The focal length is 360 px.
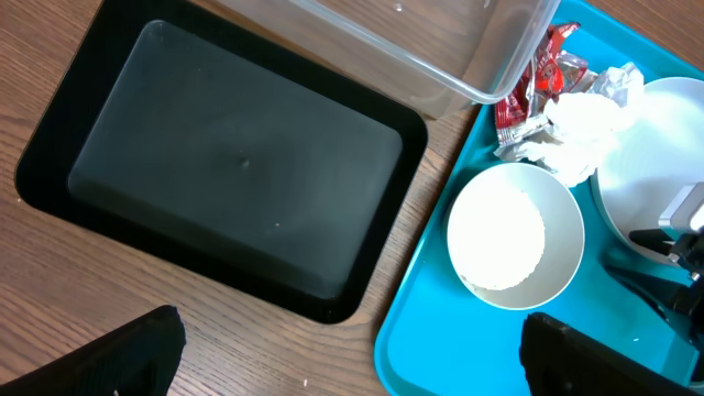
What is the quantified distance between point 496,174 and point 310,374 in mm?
242

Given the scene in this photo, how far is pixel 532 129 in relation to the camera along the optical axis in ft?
1.004

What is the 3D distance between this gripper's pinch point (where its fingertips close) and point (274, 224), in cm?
22.8

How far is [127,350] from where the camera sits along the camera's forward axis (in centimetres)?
7.2

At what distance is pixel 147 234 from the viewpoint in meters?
0.300

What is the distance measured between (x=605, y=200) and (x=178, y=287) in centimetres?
40.8

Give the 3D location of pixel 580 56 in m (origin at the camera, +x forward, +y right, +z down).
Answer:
(0.356, 0.228, -0.144)

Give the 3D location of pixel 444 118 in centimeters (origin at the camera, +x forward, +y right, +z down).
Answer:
(33.8, 8.6, -7.7)

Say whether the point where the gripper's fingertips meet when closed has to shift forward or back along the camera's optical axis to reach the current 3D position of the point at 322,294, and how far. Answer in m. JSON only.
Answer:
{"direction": "forward", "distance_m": 0.221}

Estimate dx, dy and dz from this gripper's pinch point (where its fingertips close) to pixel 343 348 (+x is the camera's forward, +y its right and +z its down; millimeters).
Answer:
(225, -8, 100)

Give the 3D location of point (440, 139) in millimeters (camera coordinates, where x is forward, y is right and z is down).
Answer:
(337, 82, -57)

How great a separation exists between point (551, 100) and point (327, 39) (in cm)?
19.5

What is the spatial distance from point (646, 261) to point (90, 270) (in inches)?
20.41

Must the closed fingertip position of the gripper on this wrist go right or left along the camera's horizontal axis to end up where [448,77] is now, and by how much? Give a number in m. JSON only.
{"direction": "right", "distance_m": 0.063}

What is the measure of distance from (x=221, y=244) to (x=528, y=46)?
0.282 m

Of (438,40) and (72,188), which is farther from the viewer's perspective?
(438,40)

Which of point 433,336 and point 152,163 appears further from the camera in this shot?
point 433,336

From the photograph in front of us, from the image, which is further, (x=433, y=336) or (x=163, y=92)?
(x=433, y=336)

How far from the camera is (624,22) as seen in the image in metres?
0.366

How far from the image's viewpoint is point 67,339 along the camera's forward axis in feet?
0.957

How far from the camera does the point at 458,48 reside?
34.3cm

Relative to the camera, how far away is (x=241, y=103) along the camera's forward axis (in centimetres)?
31.2

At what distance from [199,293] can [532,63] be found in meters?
0.351

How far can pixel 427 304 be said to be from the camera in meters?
0.328

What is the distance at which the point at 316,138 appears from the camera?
1.046ft
